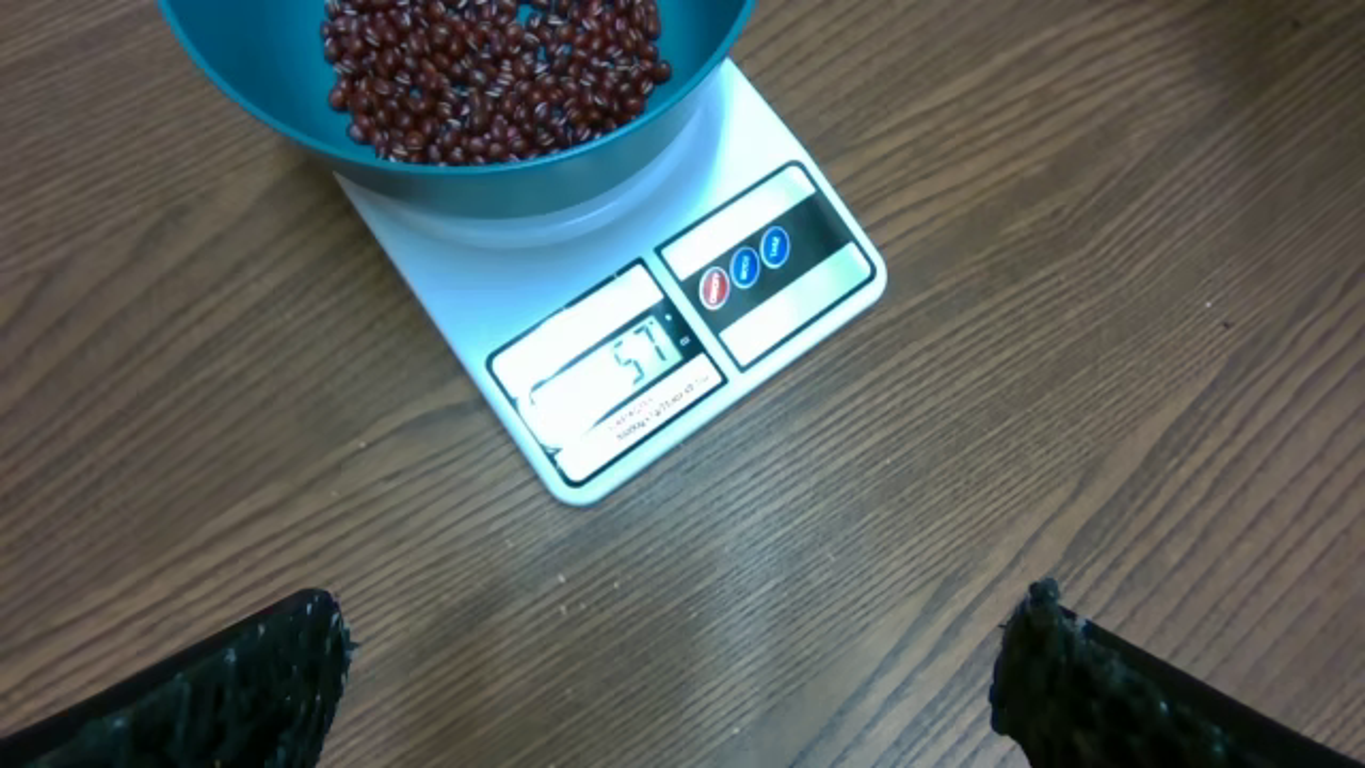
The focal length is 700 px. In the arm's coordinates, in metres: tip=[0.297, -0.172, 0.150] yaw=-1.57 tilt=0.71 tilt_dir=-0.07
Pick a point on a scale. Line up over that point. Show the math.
Scale: pixel (628, 306)
Going straight down, the gripper lands at: (654, 591)
Error right in the picture ~ -0.013 m
Error up in the picture ~ 0.099 m
Picture right, in the arm's axes = (cos(yaw), sin(yaw)) = (cos(-1.57), sin(-1.57)) = (0.001, -1.000)
Picture up, in the arm's axes = (-sin(yaw), cos(yaw)) = (1.000, 0.001)
Move = error right * picture right + error up * picture up = -0.013 * (0.001, -1.000) + 0.099 * (1.000, 0.001) = (0.099, 0.013) m
Target = tip + move = (0.297, -0.172) + (0.099, 0.013) = (0.396, -0.159) m
Distance to move = sqrt(0.099**2 + 0.013**2) = 0.100 m
Lined up already (within 0.02 m)? 0.100 >= 0.02, so no
